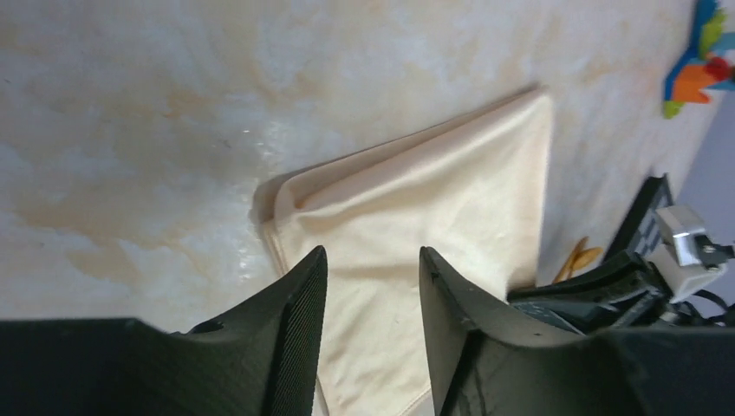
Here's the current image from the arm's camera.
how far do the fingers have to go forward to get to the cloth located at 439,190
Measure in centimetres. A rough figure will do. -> Approx. 10 centimetres.
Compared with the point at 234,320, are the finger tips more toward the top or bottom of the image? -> The finger tips are closer to the top edge than the point at 234,320.
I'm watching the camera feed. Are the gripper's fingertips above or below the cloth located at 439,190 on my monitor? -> In the 2D image, the gripper's fingertips are below the cloth located at 439,190.
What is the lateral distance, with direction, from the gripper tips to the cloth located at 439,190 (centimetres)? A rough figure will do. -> Probably 5 centimetres to the right.
